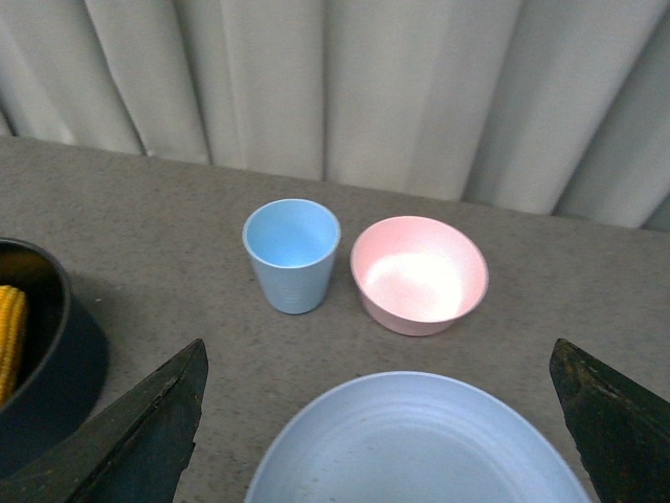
Operator: How far from the camera would you say the point at 355,132 is? Reply in plain English.
Robot: Somewhere near 45.9 cm.
Operator: how far away is the point at 297,203 from the camera in this shot
Reply in plain English.
Robot: I'd estimate 35.9 cm.
Operator: 20 cm: is the point at 410,36 farther than that from the camera?
Robot: Yes
Operator: I'm trying to figure out how much farther back the point at 624,296 is than the point at 43,472. Any idea? Reply in plain English.
Robot: I'd say 35.0 cm.
Operator: How far away does the point at 349,239 sit from the point where this was shot? Reply in plain English.
Robot: Roughly 44.3 cm from the viewpoint.
Operator: what is distance of the point at 198,89 to the camera
Reply in plain English.
Robot: That's 45.8 cm.
Operator: how far is it the point at 198,89 to the point at 624,296
Reply in plain English.
Robot: 49.5 cm
